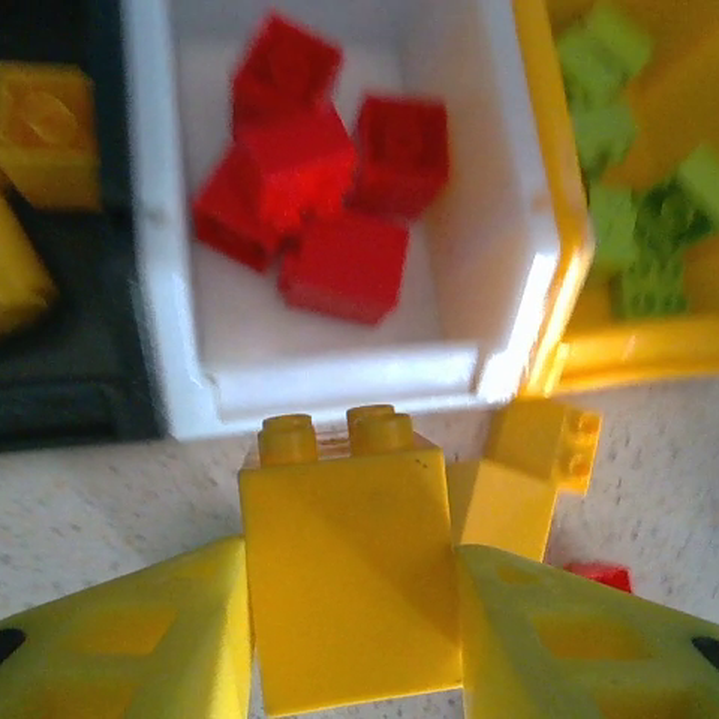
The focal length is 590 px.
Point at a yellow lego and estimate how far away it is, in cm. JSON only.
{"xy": [345, 520], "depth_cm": 8.8}
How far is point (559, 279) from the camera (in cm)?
18.1
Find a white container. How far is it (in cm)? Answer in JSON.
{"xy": [448, 315], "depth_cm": 23.5}
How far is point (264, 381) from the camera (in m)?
0.186
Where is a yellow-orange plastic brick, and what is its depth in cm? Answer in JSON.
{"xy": [42, 143], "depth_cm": 18.7}
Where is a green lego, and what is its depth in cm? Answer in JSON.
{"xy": [608, 26], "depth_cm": 25.2}
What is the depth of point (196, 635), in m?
0.063
